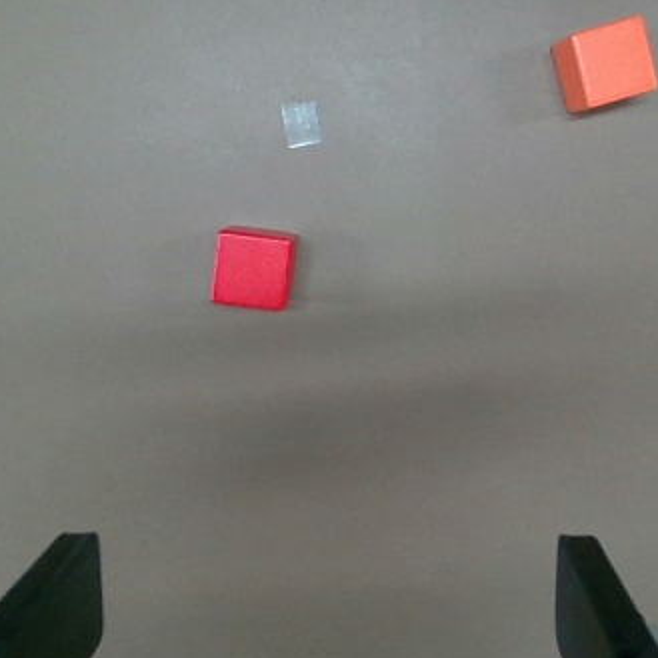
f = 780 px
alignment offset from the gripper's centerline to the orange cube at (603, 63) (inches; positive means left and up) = [-6.1, +6.3]
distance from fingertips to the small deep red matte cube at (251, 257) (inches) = 14.0
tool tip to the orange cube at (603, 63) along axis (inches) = 14.1
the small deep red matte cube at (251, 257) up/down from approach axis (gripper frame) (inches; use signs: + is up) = +1.3
